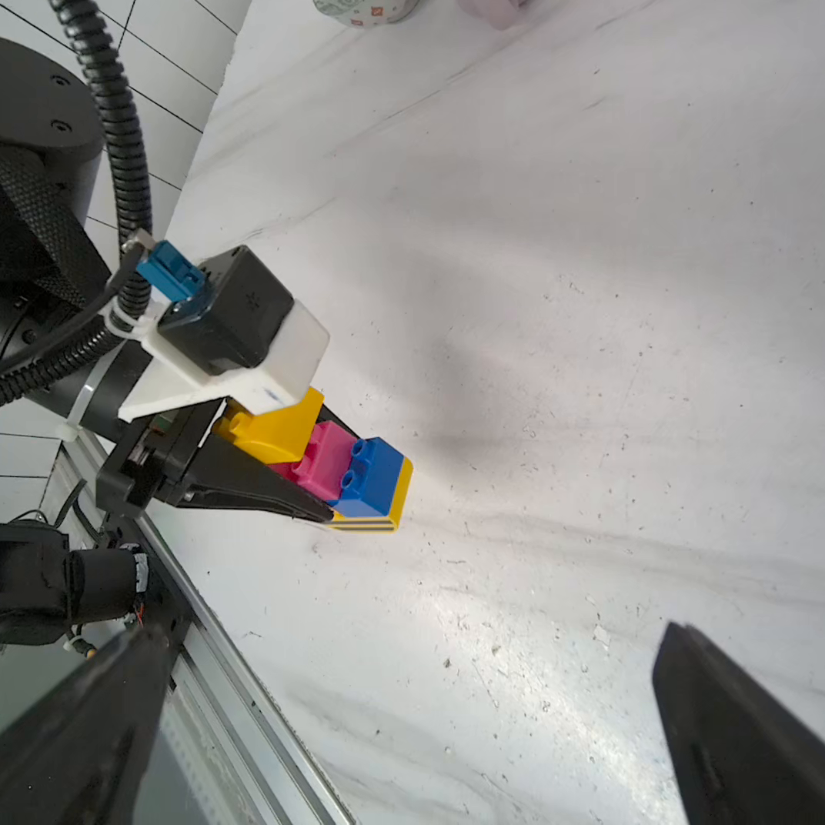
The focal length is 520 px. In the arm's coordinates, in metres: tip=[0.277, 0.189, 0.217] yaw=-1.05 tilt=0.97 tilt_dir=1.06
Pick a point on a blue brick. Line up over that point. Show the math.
Blue brick: pixel (366, 486)
Where the gripper would land: (663, 592)
Offset right in the image ≈ -0.111 m
Offset up in the image ≈ 0.045 m
Image right, in the arm's axes = (cos(yaw), sin(yaw)) = (cos(-1.05), sin(-1.05)) = (0.498, -0.867)
Image up, in the arm's axes = (-sin(yaw), cos(yaw)) = (0.867, 0.498)
Move = offset right × image right + offset up × image up = -0.111 × (0.498, -0.867) + 0.045 × (0.867, 0.498) = (-0.016, 0.119) m
Goal = tip + move = (0.277, 0.189) + (-0.016, 0.119) = (0.261, 0.308) m
Length of the move = √((-0.016)² + 0.119²) = 0.120 m
Lined up to begin with (within 0.02 m)? 0.120 ≥ 0.02, so no
